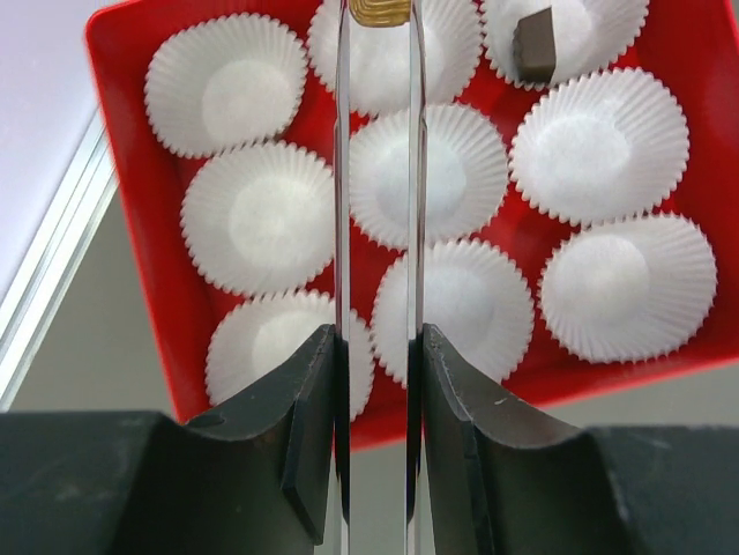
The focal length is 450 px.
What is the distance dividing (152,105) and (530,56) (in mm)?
181

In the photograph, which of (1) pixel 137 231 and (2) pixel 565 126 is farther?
(2) pixel 565 126

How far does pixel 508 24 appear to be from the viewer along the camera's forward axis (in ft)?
0.691

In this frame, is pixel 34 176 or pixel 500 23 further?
pixel 34 176

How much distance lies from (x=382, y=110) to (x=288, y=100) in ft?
0.144

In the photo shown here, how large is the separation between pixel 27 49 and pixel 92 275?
0.119 metres

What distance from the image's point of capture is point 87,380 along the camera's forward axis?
0.822ft

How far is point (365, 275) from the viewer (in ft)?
0.761

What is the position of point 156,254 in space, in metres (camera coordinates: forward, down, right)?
(0.195, -0.010, -0.095)

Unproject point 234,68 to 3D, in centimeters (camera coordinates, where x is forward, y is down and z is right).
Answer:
(21.2, -9.9, -6.6)

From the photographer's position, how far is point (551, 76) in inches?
8.34

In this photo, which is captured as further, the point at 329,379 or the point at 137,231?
the point at 137,231

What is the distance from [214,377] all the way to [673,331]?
0.710 feet

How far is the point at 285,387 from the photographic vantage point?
0.302 ft

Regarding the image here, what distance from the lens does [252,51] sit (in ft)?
0.686

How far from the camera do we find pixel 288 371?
102 mm

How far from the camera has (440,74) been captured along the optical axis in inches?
8.10
